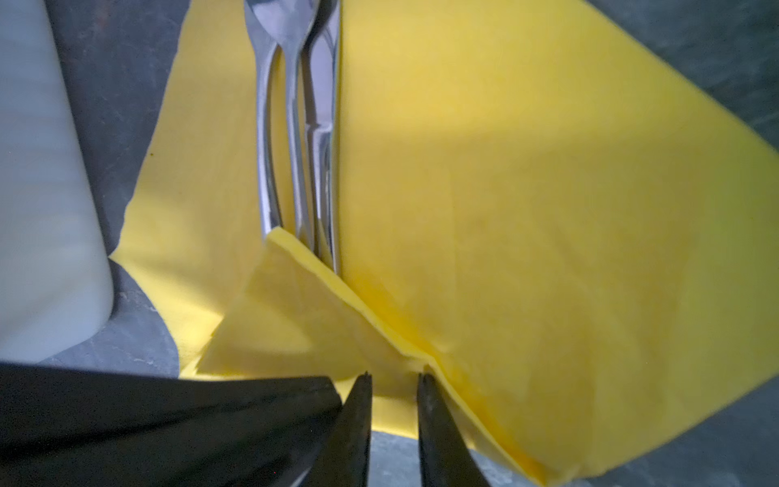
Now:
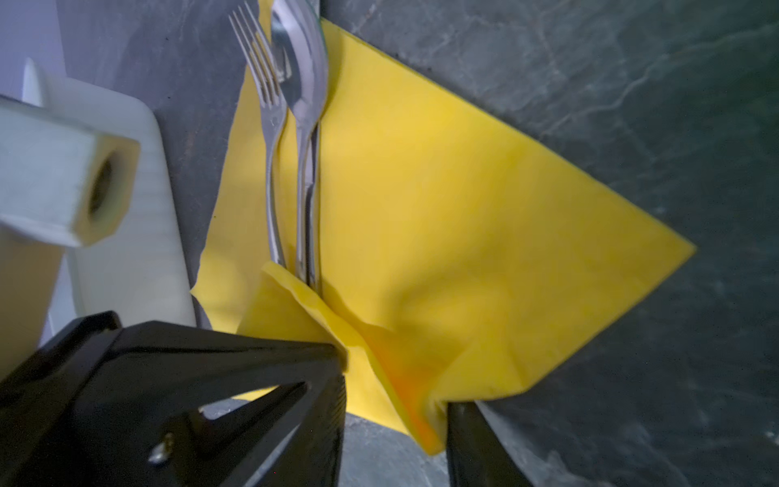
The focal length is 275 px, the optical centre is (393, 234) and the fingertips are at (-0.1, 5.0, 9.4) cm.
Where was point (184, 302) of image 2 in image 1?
[94, 254]
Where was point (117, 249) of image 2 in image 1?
out of view
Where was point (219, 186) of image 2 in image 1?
[161, 98]
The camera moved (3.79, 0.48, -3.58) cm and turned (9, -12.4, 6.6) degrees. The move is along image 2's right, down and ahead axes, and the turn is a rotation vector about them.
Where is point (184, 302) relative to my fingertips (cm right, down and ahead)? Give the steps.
Match in image 1: (94, 254)
Lens distortion: small
Without the rotation = (94, 254) rotated by (-9, 12.4, -6.6) degrees = (200, 317)
Parallax in x = 200 - 184 = 16 px
Pixels from centre = 200 - 393 = -193 px
Depth = (focal length · move right - pixels from centre · move ahead) / parallax = (275 · 3.79 - (-193) · (-3.58)) / 16 = (1042.25 - 690.94) / 16 = 351.31 / 16 = 22.0 cm
Right of the camera ≈ -16.8 cm
Down from the camera ≈ 5.1 cm
From the fingertips = (right, down, depth) - fingertips = (-16.8, 5.1, 22.0) - (-0.1, 5.0, 9.4) = (-16.7, 0.1, 12.6) cm
Is that point where the fingertips would close? no
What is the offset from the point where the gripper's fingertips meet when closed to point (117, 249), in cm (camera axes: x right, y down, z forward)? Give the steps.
Match in image 1: out of view, so can't triangulate
Depth by eye ≈ 19.7 cm
Right of the camera = (x - centre x) · depth / focal length = (117 - 393) · 19.7 / 275 = -19.8 cm
Down from the camera = (y - centre y) · depth / focal length = (249 - 234) · 19.7 / 275 = 1.1 cm
From the fingertips = (right, down, depth) - fingertips = (-19.8, 1.1, 19.7) - (-0.1, 5.0, 9.4) = (-19.7, -3.9, 10.3) cm
Is that point where the fingertips would close? no
